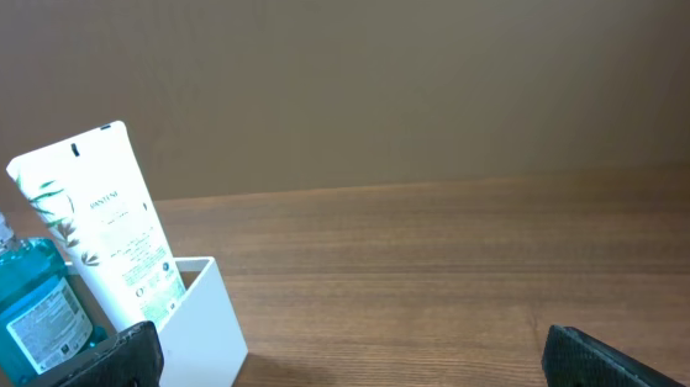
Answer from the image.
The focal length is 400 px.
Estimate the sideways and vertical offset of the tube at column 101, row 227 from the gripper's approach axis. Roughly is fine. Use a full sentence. To center the tube at column 101, row 227 on the tool axis, the gripper moves 16 cm left and 5 cm down.
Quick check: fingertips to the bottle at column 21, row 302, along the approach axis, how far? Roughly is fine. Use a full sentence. Ignoring sideways offset, the bottle at column 21, row 302 is ahead of the fingertips along the gripper's pointing direction by 15 cm.
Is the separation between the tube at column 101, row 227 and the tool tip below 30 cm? Yep
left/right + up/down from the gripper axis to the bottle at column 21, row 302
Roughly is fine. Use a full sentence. In the gripper frame, pointing the fingers straight at the bottle at column 21, row 302 calls for a shift of 24 cm left and 12 cm down.
